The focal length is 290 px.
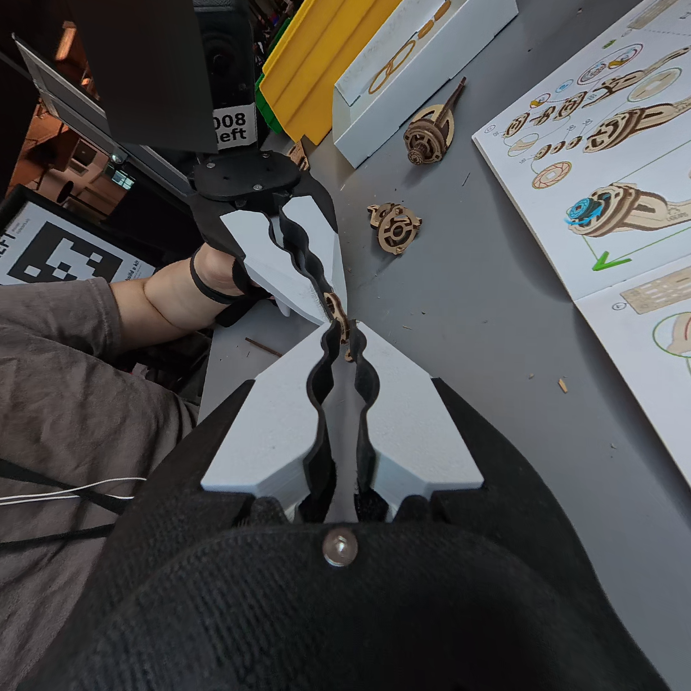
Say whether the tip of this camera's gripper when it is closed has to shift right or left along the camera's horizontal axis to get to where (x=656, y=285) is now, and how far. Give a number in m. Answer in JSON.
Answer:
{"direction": "right", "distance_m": 0.106}

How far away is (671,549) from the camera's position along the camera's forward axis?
0.076 metres

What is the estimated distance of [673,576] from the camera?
7.4 cm

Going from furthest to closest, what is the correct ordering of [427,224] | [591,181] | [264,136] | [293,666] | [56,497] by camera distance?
[264,136] → [56,497] → [427,224] → [591,181] → [293,666]

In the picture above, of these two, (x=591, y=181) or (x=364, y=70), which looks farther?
(x=364, y=70)

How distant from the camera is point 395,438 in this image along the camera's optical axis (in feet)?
0.244

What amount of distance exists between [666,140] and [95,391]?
476 mm

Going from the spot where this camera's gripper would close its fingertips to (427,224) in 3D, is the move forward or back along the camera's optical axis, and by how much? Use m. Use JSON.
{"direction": "forward", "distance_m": 0.043}

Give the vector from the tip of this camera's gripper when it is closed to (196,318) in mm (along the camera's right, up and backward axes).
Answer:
(-200, 23, -238)

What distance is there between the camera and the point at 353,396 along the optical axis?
177mm

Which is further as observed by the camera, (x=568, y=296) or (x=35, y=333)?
(x=35, y=333)

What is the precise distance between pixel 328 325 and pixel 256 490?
0.249 ft

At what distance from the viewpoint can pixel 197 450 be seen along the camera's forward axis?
71mm

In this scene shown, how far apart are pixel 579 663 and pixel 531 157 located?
0.620ft

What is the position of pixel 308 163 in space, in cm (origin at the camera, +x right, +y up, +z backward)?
(-5.6, 27.4, -43.6)

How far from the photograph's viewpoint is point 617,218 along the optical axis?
0.107 meters

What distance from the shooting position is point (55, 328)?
342 millimetres

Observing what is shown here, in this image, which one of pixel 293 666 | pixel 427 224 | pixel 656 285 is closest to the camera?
pixel 293 666

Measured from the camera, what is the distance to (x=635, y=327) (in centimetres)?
9.4

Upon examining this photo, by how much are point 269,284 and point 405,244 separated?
0.321 ft

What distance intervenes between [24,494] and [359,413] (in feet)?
1.020

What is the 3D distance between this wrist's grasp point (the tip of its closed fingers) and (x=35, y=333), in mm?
394

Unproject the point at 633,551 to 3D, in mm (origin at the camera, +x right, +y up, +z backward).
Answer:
(79, -57, -80)

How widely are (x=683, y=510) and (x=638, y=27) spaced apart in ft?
0.714

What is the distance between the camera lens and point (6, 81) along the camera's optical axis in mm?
3362

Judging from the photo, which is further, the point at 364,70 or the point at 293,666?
the point at 364,70

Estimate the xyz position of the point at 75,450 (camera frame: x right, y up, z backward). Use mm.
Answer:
(-270, -105, -289)
